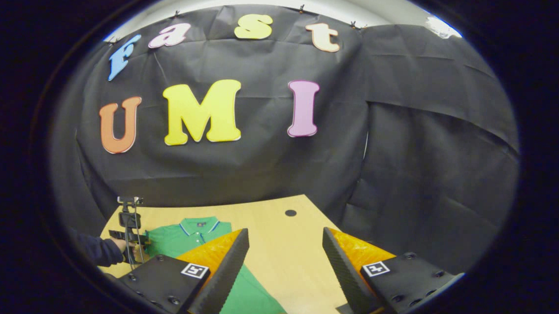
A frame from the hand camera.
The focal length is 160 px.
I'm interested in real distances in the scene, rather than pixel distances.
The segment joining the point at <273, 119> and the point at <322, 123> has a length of 261 millimeters.
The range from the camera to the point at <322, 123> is 777 millimeters.
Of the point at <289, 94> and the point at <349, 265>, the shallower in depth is the point at <349, 265>.
